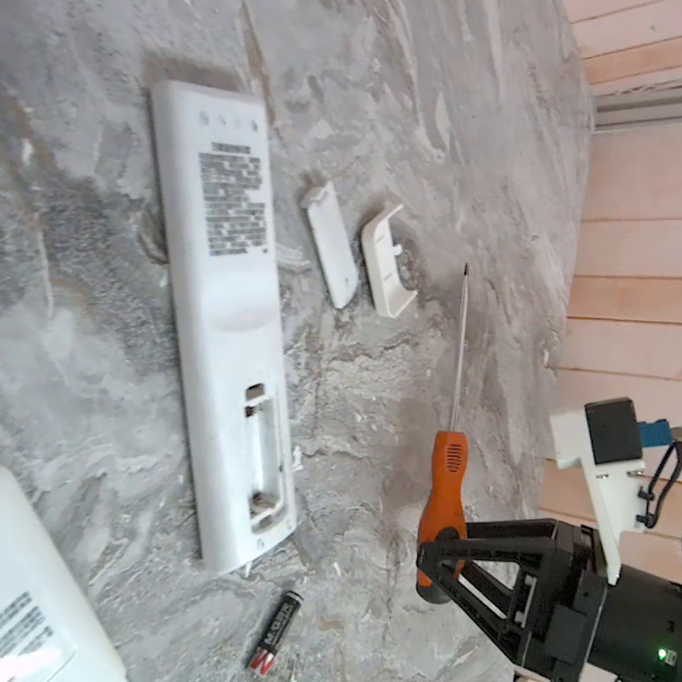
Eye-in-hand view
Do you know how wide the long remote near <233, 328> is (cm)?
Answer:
Probably around 4.5 cm.
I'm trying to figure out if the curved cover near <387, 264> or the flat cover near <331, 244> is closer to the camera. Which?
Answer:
The flat cover is closer to the camera.
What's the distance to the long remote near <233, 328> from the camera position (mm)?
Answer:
Roughly 234 mm.
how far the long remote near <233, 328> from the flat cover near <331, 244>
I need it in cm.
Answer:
The distance is about 9.0 cm.
